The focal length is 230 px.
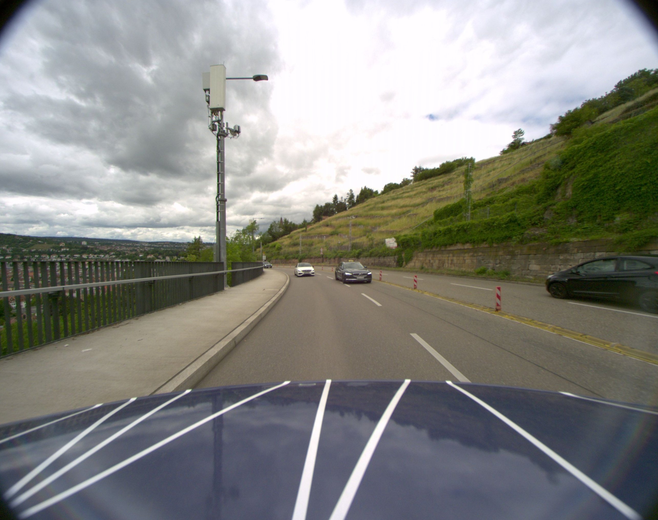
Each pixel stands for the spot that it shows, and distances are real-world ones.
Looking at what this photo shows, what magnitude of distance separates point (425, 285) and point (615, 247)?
25.4 ft

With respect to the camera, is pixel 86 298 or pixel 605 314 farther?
pixel 605 314

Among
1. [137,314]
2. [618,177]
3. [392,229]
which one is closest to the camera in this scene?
[137,314]

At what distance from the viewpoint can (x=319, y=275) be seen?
25.8 metres

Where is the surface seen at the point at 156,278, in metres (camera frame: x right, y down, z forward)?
(-4.52, 0.47, 6.12)

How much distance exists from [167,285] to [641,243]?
626 inches

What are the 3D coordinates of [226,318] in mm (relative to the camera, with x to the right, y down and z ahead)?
(-2732, 1558, 6227)

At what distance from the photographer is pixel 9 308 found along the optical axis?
3.09 metres

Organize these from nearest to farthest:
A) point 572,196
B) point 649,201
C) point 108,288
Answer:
1. point 108,288
2. point 649,201
3. point 572,196

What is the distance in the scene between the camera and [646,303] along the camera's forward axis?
5.82 meters

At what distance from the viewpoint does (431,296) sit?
10552mm

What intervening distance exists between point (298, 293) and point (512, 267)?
1259cm

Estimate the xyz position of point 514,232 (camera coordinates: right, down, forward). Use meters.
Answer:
(11.39, -1.65, 14.33)

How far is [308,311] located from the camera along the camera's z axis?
25.3ft

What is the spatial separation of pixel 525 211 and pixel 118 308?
22302 millimetres

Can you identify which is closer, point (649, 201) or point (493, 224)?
point (649, 201)

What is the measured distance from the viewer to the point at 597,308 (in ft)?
22.5

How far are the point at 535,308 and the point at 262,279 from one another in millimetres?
16562

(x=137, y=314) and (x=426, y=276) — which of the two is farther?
(x=426, y=276)

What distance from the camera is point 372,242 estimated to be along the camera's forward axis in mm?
37405

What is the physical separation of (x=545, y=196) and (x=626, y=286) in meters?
10.9

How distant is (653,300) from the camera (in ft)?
18.7

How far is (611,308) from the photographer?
713 cm
